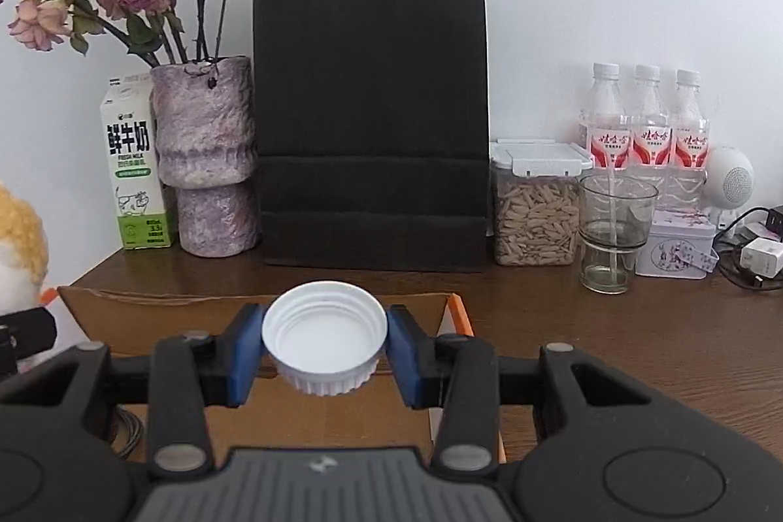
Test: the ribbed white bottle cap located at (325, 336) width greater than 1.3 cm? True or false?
True
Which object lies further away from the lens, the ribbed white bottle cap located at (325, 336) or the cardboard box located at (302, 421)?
The cardboard box
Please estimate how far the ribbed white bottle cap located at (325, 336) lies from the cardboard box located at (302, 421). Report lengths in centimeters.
22.6 cm
